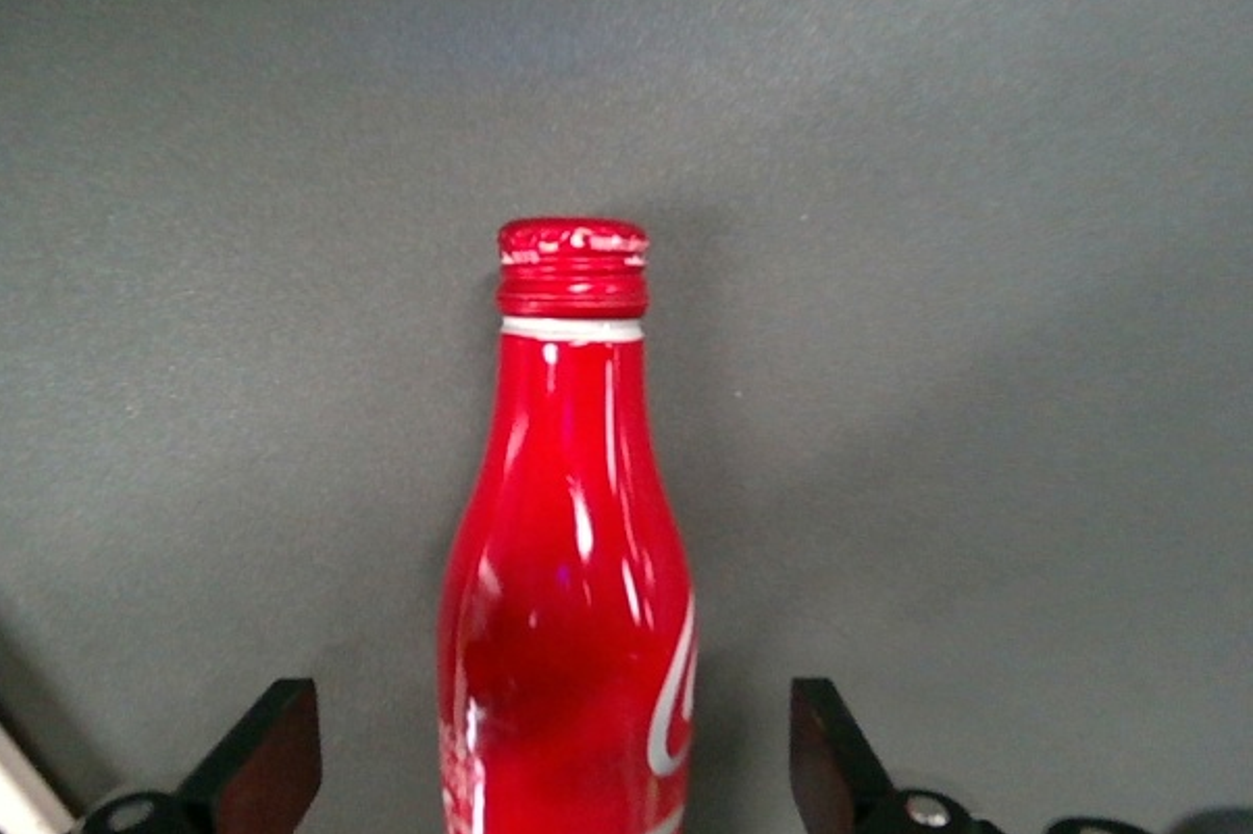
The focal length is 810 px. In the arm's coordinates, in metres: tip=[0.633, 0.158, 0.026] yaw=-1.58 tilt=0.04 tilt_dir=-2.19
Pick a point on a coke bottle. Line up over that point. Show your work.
Coke bottle: at (569, 629)
Spot straight below the gripper: (546, 694)
Offset right in the picture ≈ 0.005 m
Offset up in the picture ≈ 0.019 m
Picture right, in the arm's axes = (cos(yaw), sin(yaw)) = (cos(-1.58), sin(-1.58)) = (-0.009, -1.000)
Picture up, in the arm's axes = (-sin(yaw), cos(yaw)) = (1.000, -0.009)
Move = offset right × picture right + offset up × picture up = 0.005 × (-0.009, -1.000) + 0.019 × (1.000, -0.009) = (0.019, -0.005) m
Goal = tip + move = (0.633, 0.158) + (0.019, -0.005) = (0.652, 0.153) m
Length of the move = √(0.019² + (-0.005)²) = 0.01965 m
Lined up before the move (within 0.02 m)? 0.01965 < 0.02, so yes
